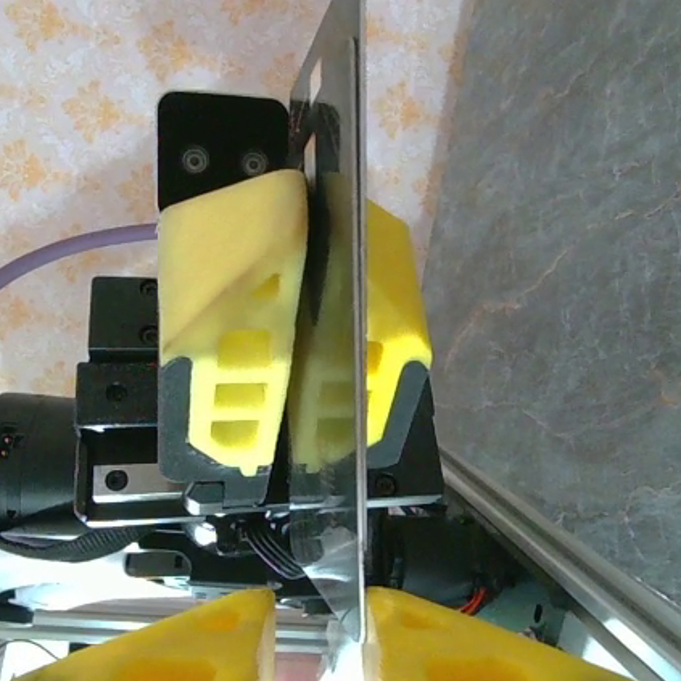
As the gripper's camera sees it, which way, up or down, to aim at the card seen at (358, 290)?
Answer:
In the picture, up.
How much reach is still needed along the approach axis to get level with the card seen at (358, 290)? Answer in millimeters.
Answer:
17 mm along the approach axis.
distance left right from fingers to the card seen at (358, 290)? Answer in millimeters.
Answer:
Just about 5 mm to the right.
